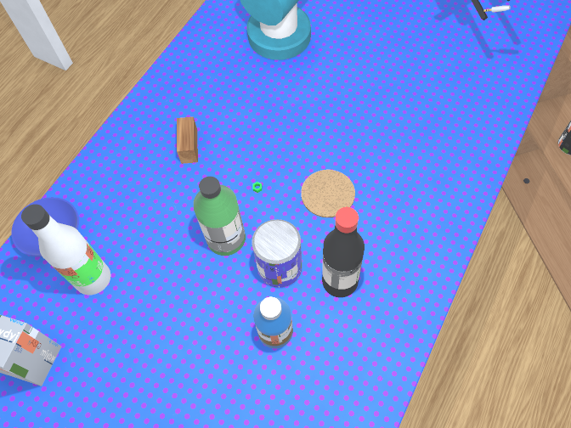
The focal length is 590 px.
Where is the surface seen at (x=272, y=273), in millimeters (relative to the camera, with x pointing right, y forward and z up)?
(-20, 905, -91)

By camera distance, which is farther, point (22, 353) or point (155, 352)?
point (155, 352)

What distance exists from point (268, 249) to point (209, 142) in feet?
1.034

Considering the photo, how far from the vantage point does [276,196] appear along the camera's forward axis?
3.424 ft

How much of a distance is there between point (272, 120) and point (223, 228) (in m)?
0.303

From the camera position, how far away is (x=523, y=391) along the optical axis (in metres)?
1.656

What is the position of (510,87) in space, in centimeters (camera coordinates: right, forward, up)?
(44.1, 113.2, 24.8)

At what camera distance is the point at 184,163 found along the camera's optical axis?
3.555 ft

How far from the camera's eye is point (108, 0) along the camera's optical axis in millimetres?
2442

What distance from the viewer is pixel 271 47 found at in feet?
3.801

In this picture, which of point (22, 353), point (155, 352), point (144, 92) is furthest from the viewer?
point (144, 92)

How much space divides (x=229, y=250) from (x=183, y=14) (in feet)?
5.530

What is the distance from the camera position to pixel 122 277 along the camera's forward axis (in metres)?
0.986

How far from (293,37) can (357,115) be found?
0.682 ft

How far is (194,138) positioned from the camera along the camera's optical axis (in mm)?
1063

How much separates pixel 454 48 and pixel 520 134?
0.235m

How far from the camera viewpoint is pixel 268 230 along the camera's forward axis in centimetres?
89.1

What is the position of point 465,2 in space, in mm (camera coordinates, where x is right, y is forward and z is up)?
(385, 1242, 455)

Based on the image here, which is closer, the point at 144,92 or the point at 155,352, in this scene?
the point at 155,352

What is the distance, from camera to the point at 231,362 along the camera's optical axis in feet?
2.995

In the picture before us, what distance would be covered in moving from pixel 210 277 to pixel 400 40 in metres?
0.627

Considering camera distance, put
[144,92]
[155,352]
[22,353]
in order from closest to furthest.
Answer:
1. [22,353]
2. [155,352]
3. [144,92]
